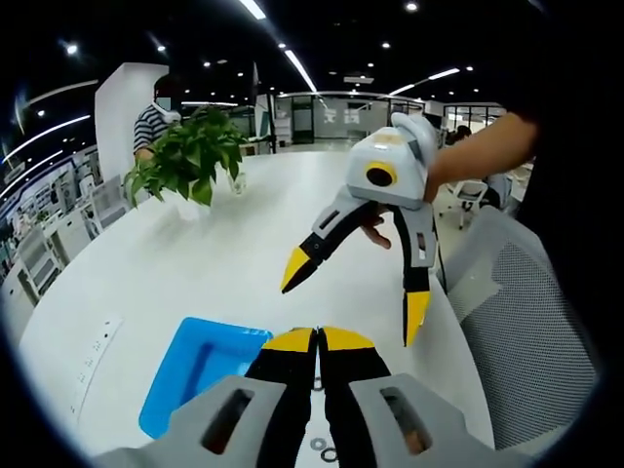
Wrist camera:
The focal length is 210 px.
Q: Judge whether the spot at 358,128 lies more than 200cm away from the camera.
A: Yes
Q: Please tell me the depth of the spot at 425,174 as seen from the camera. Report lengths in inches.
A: Approximately 6in.
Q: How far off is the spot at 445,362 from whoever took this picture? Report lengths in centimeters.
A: The depth is 19cm.
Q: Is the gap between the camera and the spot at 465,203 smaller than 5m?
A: Yes
